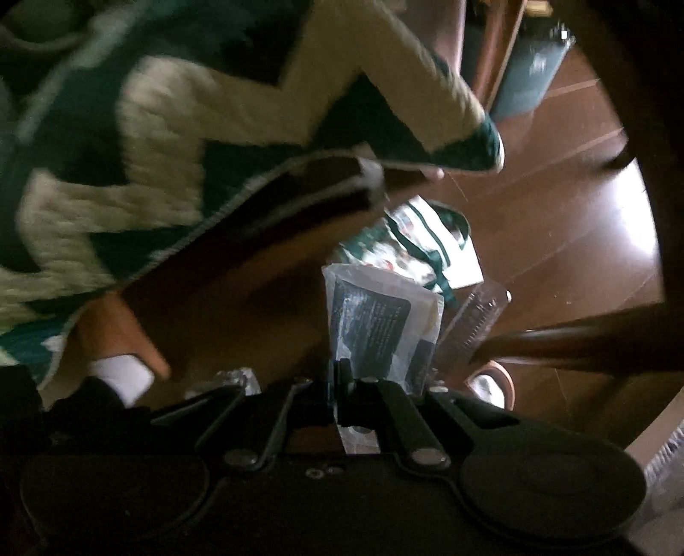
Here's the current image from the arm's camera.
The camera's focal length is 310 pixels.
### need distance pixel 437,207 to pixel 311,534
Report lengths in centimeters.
47.9 cm

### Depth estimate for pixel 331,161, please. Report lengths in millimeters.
399 mm

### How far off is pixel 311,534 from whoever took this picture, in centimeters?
3.8 cm

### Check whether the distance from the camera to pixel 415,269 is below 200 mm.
no

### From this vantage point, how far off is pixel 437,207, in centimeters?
45.9 cm

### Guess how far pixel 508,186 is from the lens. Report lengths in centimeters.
45.9 cm

